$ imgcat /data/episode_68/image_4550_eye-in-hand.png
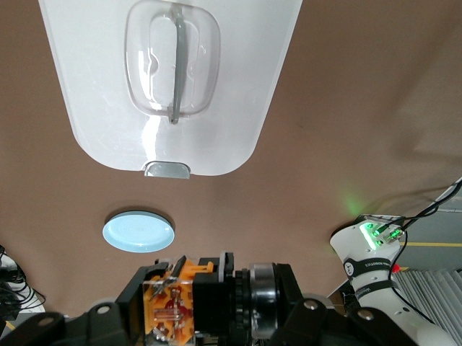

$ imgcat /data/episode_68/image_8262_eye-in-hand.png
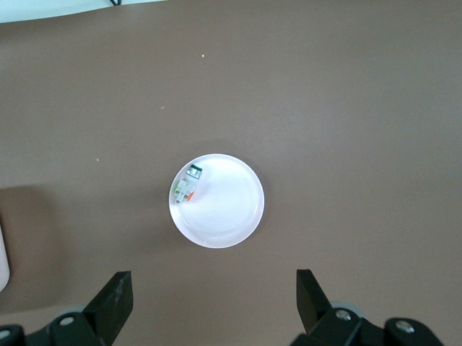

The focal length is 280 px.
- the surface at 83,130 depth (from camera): 55.4 centimetres
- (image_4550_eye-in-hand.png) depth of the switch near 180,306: 12.7 centimetres
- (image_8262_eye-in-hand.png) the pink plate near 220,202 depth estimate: 55.6 centimetres
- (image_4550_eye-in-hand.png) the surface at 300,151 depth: 61.6 centimetres
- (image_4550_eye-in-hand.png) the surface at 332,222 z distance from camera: 83.9 centimetres
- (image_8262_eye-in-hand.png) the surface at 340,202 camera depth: 55.4 centimetres
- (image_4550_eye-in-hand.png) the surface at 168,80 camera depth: 31.1 centimetres
